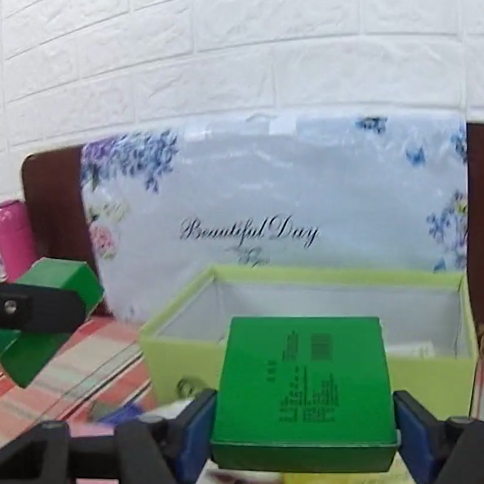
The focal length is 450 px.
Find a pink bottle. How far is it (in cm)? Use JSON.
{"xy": [10, 218], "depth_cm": 55.7}
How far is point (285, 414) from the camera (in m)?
0.13
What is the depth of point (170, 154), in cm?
49.6
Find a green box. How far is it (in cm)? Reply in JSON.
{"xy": [303, 395], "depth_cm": 13.5}
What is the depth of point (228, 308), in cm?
52.0
